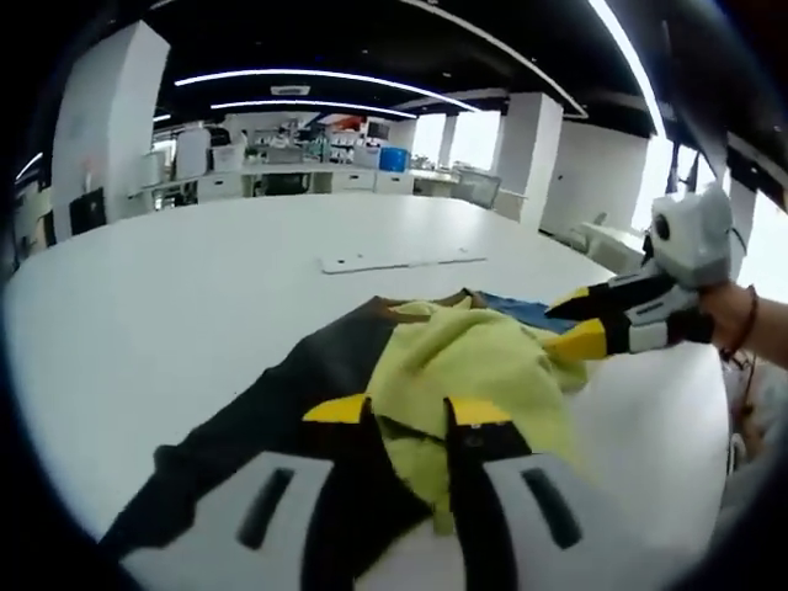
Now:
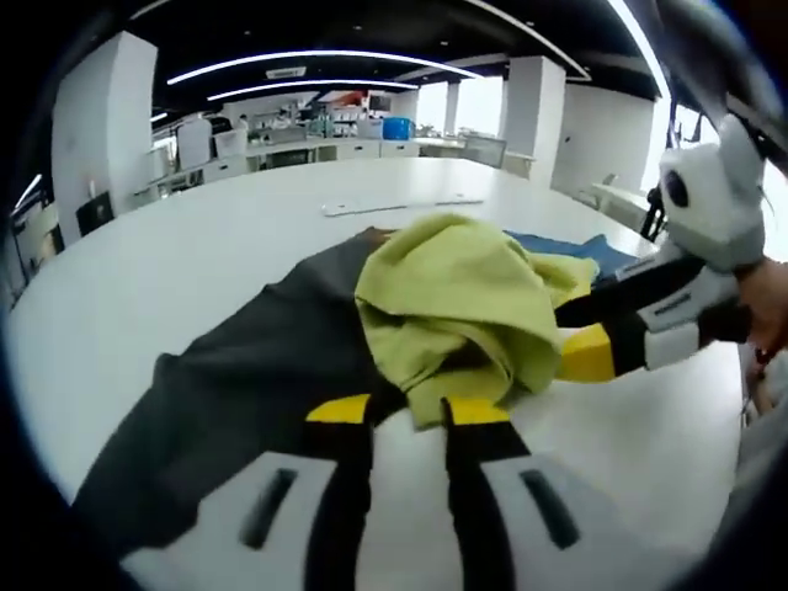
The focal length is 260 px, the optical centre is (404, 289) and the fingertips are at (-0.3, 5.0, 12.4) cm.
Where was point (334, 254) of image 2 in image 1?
[338, 331]
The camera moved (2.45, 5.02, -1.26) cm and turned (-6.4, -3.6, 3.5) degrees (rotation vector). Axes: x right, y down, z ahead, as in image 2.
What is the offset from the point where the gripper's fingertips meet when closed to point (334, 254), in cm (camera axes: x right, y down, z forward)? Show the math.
In image 1: (338, 331)
Lens distortion: small
Without the rotation = (338, 331) rotated by (6.4, 3.6, -3.5) degrees = (358, 305)
Parallax in y = 305 − 254 = 51 px
Pixels from centre = 305 − 289 = 16 px
Depth = (focal length × move down − pixels from centre × move ahead) ÷ parallax = (260 × 5.02 − 16 × (-1.26)) ÷ 51 = (1305.2 − (-20.16)) ÷ 51 = 1325.36 ÷ 51 = 26.0 cm
Right of the camera ≈ -7.3 cm
Down from the camera ≈ -3.7 cm
Offset = (right, down, depth) − fingertips = (-7.3, -3.7, 26.0) − (-0.3, 5.0, 12.4) = (-7.0, -8.7, 13.6) cm
Between the fingers? no
